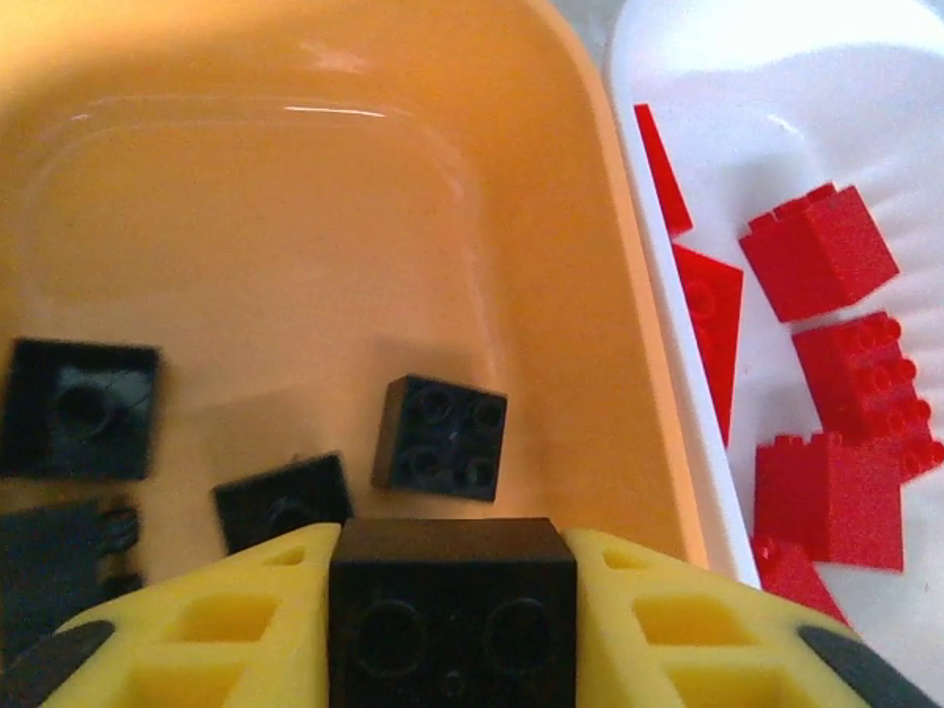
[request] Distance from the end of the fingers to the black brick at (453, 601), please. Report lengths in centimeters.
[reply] 1.8 cm.
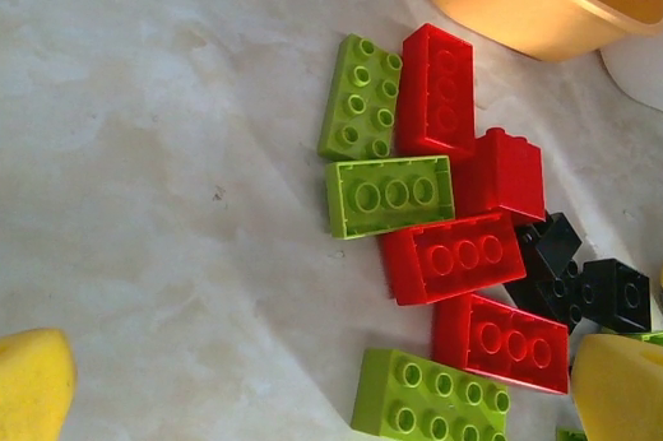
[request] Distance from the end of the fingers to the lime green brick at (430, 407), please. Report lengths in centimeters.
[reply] 12.3 cm.
